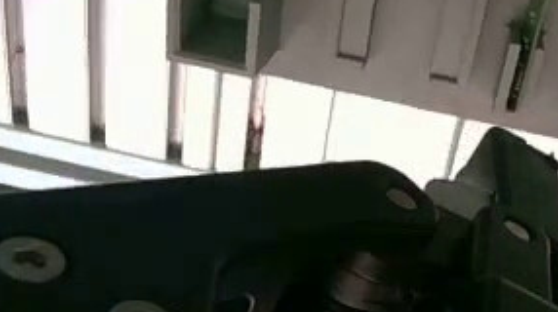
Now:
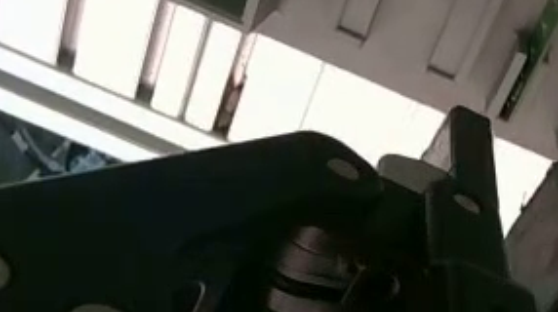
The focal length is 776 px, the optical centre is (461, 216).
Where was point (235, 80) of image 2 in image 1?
[255, 124]
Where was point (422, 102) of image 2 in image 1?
[432, 110]
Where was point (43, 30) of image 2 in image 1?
[72, 112]
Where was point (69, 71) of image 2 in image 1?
[102, 145]
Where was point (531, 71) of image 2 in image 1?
[528, 59]
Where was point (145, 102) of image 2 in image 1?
[176, 160]
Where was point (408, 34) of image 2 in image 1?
[406, 47]
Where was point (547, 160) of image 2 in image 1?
out of view
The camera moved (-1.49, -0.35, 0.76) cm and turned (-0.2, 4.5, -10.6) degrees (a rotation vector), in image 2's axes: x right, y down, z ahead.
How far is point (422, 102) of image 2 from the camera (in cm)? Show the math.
Same point in image 1: (432, 110)
Lens distortion: small
With the camera's turn undone = (432, 110) rotated by (0.2, -4.5, 10.6) degrees = (391, 98)
Disparity in x = 391 − 422 = -31 px
Pixels from centre = 391 − 461 = -70 px
Depth = (focal length × move right − pixels from centre × move ahead) / disparity = (776 × (-1.49) − (-70) × 0.76) / (-31) = (-1156.24 − (-53.2)) / (-31) = -1103.04 / (-31) = 35.6 cm
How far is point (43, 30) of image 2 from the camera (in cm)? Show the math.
Same point in image 1: (72, 112)
Lens distortion: small
With the camera's turn undone = (72, 112) rotated by (0.2, -4.5, 10.6) degrees = (20, 26)
Disparity in x = 20 − 43 = -23 px
Pixels from centre = 20 − 461 = -441 px
Depth = (focal length × move right − pixels from centre × move ahead) / disparity = (776 × (-1.49) − (-441) × 0.76) / (-23) = (-1156.24 − (-335.16)) / (-23) = -821.08 / (-23) = 35.7 cm
